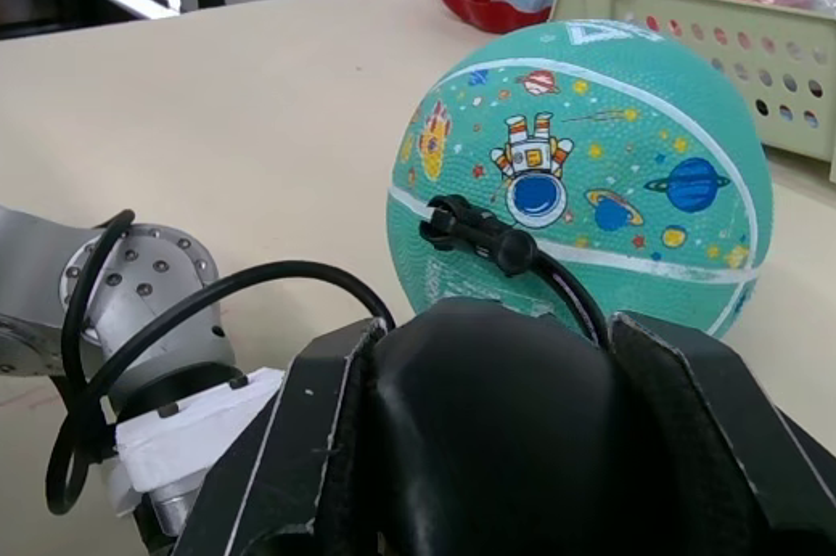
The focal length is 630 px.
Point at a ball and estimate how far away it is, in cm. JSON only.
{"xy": [592, 132], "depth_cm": 23.5}
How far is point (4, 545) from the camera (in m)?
0.243
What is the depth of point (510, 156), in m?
0.241
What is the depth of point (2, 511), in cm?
25.3
